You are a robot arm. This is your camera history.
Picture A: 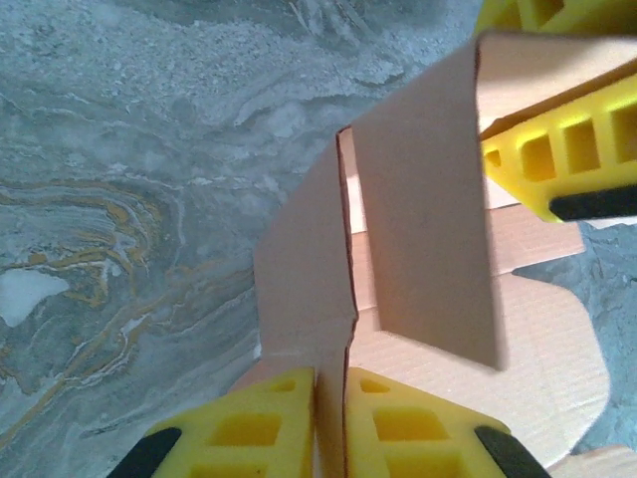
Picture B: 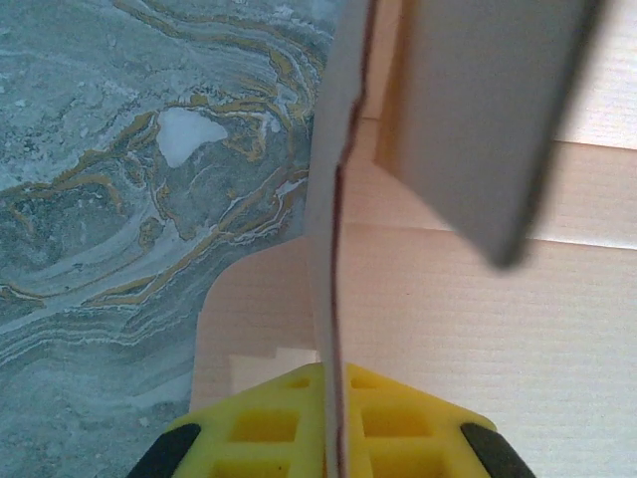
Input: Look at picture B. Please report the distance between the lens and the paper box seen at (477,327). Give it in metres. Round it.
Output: 0.14
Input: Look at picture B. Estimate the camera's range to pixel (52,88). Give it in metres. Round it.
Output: 0.12
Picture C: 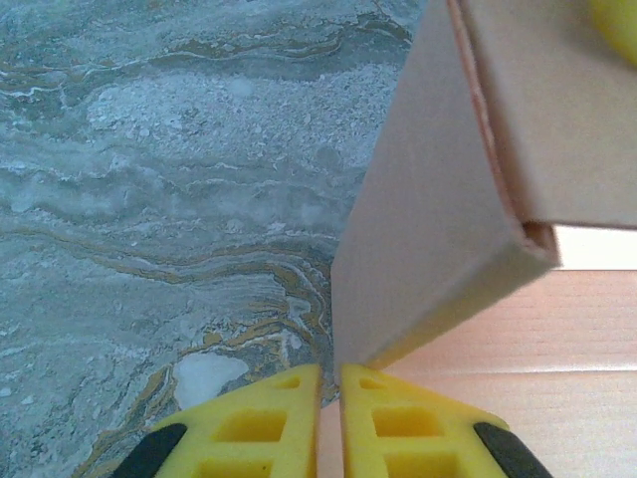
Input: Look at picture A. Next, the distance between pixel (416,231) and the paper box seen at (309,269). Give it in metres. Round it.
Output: 0.04
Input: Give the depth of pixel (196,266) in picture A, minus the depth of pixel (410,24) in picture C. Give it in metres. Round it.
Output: -0.06
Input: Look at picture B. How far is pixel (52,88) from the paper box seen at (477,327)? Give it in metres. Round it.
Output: 0.16
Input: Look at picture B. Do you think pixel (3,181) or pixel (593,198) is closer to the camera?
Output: pixel (3,181)
